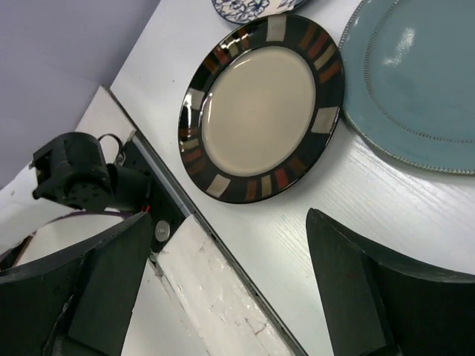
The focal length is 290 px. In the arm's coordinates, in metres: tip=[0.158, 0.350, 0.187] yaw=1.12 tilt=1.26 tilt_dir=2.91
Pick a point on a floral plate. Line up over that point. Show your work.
Floral plate: at (238, 11)
Where the gripper would land: (335, 243)
Gap right in the image: about -0.087 m
Gap up in the image: about 0.320 m
Image right, in the arm's axes = (cos(yaw), sin(yaw)) = (cos(1.12), sin(1.12)) = (0.436, 0.900)
Image up, in the arm's axes = (-sin(yaw), cos(yaw)) = (-0.900, 0.436)
Move = gap right * image right + gap up * image up = -0.087 * (0.436, 0.900) + 0.320 * (-0.900, 0.436) = (-0.326, 0.061) m
New position = tip + move = (0.158, 0.350) + (-0.326, 0.061) = (-0.168, 0.411) m
Length of the move = sqrt((-0.326)^2 + 0.061^2) = 0.332 m
Already lined up (within 0.02 m)? 0.332 >= 0.02, so no
